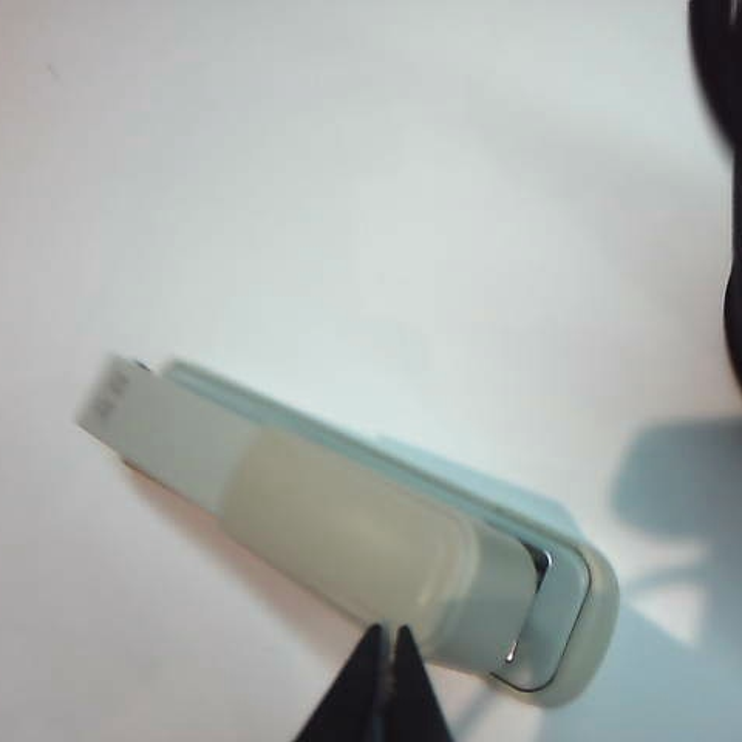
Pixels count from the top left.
* **required lateral move for the stapler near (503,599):** right
* **the stapler depth value (centimetres):** 12.2
